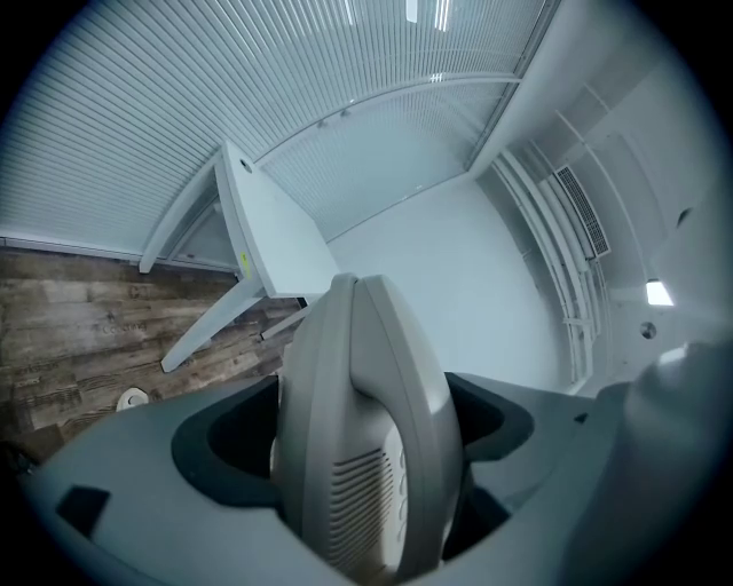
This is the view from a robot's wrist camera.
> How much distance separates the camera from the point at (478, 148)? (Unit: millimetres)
Its depth is about 1190 mm.
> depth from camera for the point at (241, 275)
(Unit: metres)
The camera is 1.231 m from the point at (241, 275).
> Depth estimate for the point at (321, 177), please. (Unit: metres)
Estimated at 0.880 m.
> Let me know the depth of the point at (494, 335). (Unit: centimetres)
That's 164.1 cm.
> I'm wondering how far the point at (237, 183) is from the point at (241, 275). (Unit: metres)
1.090 m or so.
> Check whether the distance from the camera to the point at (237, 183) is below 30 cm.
no
